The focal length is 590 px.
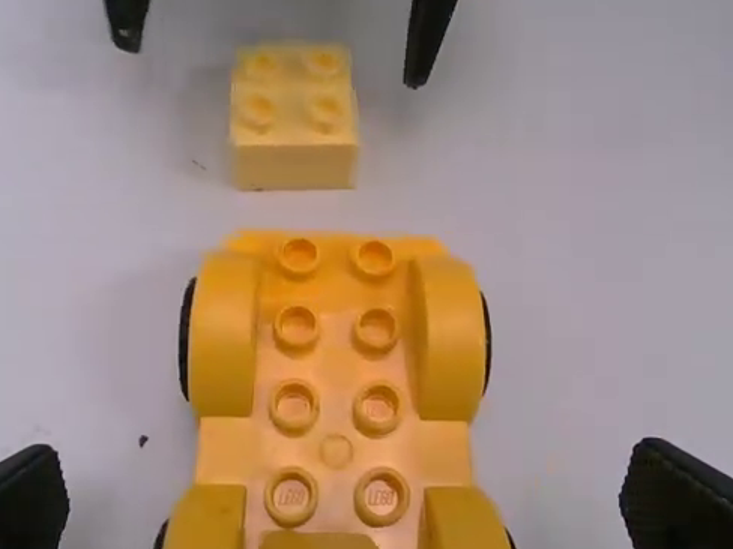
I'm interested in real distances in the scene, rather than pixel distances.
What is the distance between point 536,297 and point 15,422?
0.411 ft

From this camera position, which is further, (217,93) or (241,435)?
(217,93)

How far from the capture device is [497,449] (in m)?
0.133

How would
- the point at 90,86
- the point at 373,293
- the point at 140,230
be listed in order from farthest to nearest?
1. the point at 90,86
2. the point at 140,230
3. the point at 373,293

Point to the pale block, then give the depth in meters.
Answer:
(295,125), 0.146 meters

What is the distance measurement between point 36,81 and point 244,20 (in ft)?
0.220

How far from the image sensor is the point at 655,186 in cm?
17.5

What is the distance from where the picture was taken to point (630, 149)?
0.181 m

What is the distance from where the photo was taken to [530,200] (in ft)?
0.548

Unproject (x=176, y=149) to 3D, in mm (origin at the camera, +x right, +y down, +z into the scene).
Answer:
(-53, -35, 162)

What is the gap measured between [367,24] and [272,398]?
13.9 centimetres

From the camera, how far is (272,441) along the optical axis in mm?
106

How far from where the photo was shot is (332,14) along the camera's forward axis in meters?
0.195

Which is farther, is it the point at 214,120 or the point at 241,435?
the point at 214,120

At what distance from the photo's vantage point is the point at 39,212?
0.148 m

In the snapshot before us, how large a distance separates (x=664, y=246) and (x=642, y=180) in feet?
0.075

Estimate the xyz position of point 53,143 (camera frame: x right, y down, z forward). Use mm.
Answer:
(-87, -37, 158)

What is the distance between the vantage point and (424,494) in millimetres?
105
